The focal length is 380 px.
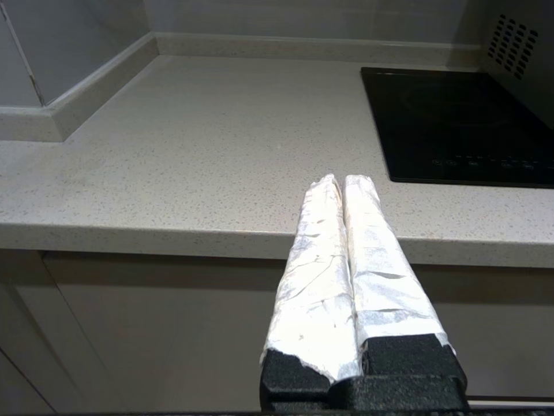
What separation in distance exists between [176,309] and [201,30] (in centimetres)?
63.6

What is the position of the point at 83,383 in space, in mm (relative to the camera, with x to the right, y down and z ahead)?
(-346, 316, 691)

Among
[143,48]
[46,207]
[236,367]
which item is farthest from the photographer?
[143,48]

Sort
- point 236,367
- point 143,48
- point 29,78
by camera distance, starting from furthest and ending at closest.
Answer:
point 143,48
point 236,367
point 29,78

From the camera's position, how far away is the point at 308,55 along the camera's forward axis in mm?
852

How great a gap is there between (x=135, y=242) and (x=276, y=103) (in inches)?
14.10

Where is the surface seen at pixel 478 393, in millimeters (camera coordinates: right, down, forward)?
(363, 334, 643)

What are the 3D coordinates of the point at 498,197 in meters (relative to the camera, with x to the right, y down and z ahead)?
(0.277, -0.013, 0.448)

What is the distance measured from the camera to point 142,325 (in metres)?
0.553

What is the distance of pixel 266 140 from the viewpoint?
22.04 inches

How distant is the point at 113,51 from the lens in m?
0.710

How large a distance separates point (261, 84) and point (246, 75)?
0.059m

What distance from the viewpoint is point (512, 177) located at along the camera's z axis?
47.4 cm

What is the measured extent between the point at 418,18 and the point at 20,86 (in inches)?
29.56

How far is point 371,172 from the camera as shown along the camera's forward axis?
0.494 meters

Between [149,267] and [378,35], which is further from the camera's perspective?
[378,35]

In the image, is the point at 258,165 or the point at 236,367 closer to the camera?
the point at 258,165

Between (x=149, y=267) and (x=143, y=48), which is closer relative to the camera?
(x=149, y=267)

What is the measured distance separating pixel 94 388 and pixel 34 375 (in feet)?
0.329

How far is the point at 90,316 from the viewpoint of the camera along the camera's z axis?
553mm

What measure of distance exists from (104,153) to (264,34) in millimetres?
499

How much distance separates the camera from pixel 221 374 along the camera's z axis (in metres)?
0.623

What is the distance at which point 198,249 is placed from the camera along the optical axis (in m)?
0.423
